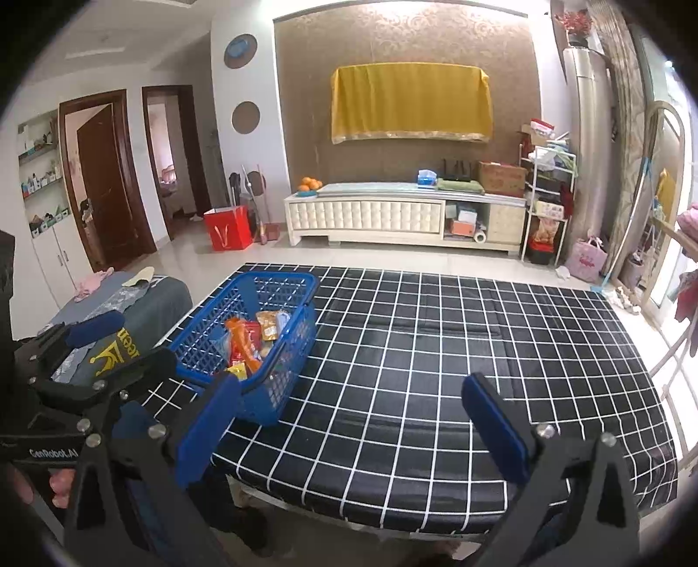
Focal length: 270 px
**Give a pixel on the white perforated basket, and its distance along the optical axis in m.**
The camera can't see the white perforated basket from here.

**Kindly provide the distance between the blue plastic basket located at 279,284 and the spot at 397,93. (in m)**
About 1.77 m, straight-line.

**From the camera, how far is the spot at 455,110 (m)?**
The depth is 1.43 m.

